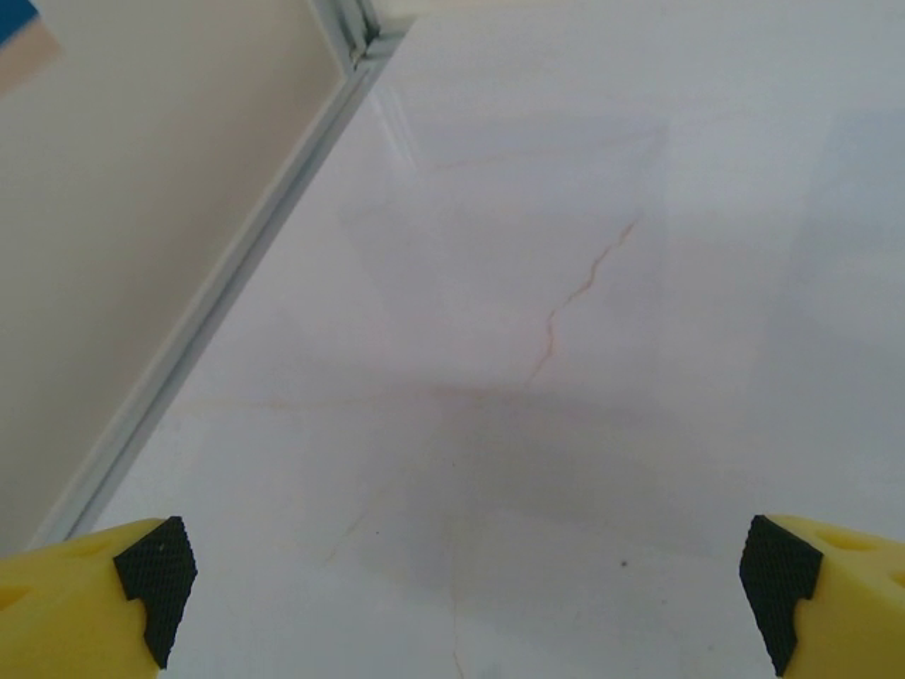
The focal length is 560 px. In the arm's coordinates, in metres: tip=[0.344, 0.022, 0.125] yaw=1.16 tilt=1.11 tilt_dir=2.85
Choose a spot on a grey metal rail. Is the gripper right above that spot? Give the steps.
Grey metal rail: at (241, 269)
Going straight down, the gripper lands at: (541, 645)
Offset right in the picture ~ -0.165 m
Offset up in the picture ~ 0.213 m
Picture right, in the arm's axes = (cos(yaw), sin(yaw)) = (cos(1.16), sin(1.16)) = (0.399, 0.917)
Picture up, in the arm's axes = (-sin(yaw), cos(yaw)) = (-0.917, 0.399)
Move = offset right * picture right + offset up * picture up = -0.165 * (0.399, 0.917) + 0.213 * (-0.917, 0.399) = (-0.261, -0.066) m
Goal = tip + move = (0.344, 0.022) + (-0.261, -0.066) = (0.083, -0.044) m
Length of the move = sqrt((-0.261)**2 + (-0.066)**2) = 0.269 m
Lined up (within 0.02 m)? 0.269 >= 0.02, so no
